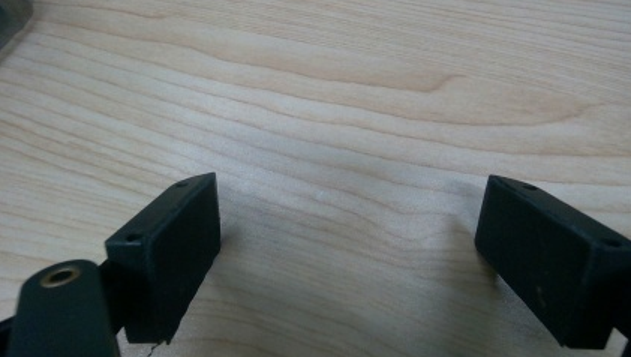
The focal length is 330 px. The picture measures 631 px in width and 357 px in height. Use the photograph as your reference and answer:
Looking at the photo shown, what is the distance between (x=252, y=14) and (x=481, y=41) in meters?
0.10

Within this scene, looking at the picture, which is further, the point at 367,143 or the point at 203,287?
the point at 367,143

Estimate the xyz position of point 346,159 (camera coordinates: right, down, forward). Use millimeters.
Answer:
(11, -7, 115)

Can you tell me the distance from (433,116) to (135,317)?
0.367 feet

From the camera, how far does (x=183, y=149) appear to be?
4.61 inches

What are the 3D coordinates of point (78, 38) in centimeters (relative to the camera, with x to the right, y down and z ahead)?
(-10.6, -6.3, 14.5)

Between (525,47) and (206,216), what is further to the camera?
(525,47)

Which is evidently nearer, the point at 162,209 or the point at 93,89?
the point at 162,209

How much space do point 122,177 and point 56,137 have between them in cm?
3.4

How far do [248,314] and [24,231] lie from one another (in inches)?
3.05

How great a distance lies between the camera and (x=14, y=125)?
0.403 feet

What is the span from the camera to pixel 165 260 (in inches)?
2.49

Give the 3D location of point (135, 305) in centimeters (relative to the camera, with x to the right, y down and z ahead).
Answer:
(-3.4, 2.4, 6.1)

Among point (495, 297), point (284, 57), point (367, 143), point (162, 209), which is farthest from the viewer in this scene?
point (284, 57)

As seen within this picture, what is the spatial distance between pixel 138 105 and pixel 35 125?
38 mm

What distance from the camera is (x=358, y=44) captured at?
0.14 metres

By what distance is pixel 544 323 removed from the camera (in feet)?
0.22

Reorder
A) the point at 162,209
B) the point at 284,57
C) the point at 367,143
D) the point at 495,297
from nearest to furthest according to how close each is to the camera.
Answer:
the point at 162,209
the point at 495,297
the point at 367,143
the point at 284,57

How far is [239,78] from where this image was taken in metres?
0.13

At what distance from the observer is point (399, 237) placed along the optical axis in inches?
3.99

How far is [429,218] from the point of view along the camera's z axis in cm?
10.4

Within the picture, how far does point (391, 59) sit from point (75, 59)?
0.445 ft

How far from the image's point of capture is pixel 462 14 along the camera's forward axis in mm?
150
